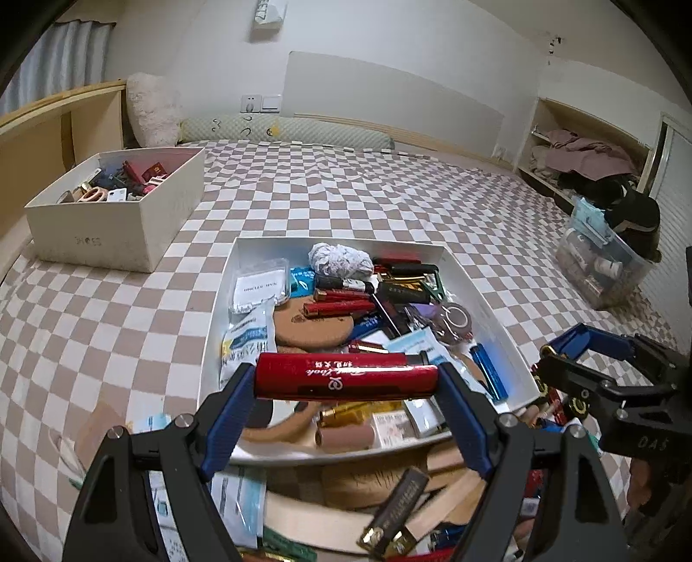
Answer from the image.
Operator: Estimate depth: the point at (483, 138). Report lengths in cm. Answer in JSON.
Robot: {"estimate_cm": 114.3}
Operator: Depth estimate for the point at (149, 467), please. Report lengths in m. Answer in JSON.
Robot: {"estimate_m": 0.055}
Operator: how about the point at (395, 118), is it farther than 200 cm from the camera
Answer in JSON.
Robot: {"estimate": false}
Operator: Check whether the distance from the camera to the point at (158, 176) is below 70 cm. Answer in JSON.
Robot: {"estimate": true}
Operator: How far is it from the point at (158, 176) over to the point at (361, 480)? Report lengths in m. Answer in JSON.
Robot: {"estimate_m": 0.603}
